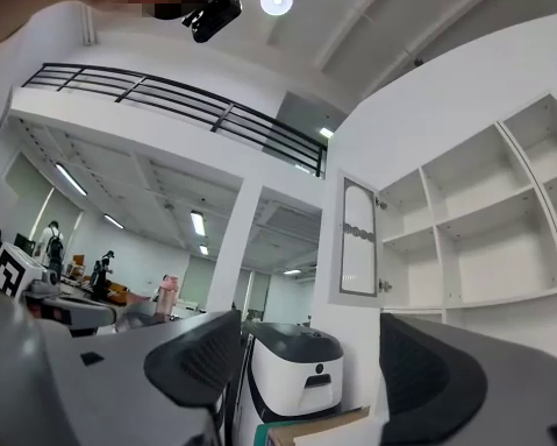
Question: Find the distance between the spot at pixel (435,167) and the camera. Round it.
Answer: 62 centimetres

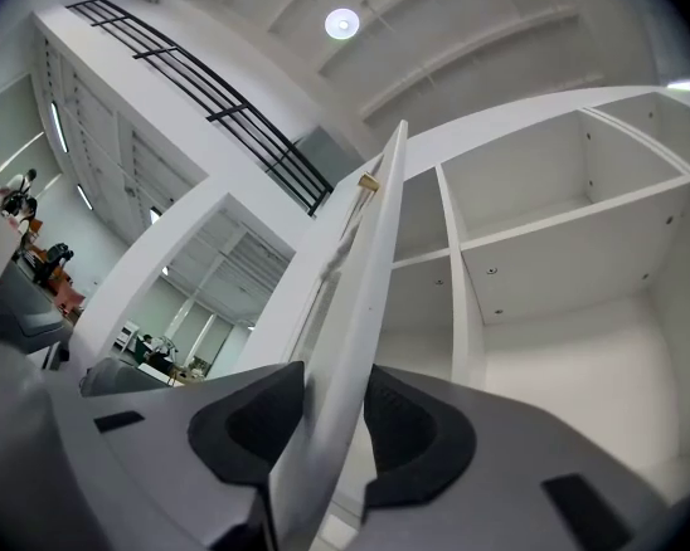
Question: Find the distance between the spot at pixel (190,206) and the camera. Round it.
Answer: 106 centimetres

